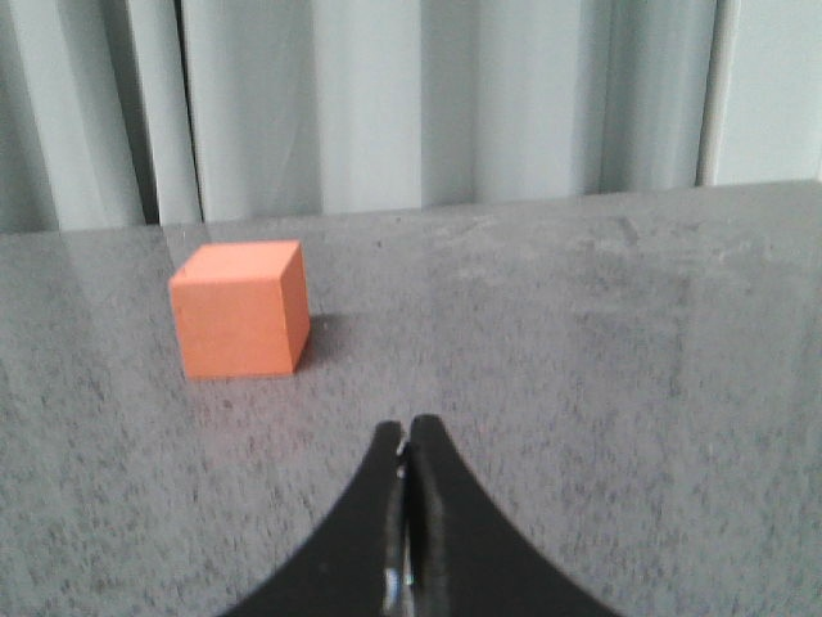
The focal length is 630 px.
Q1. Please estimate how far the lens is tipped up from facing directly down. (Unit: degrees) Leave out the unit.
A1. 66

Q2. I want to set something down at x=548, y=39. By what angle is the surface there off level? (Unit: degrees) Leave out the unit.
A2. 89

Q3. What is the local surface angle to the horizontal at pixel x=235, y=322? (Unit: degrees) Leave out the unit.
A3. 90

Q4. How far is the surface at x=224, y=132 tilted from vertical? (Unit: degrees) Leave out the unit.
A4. 3

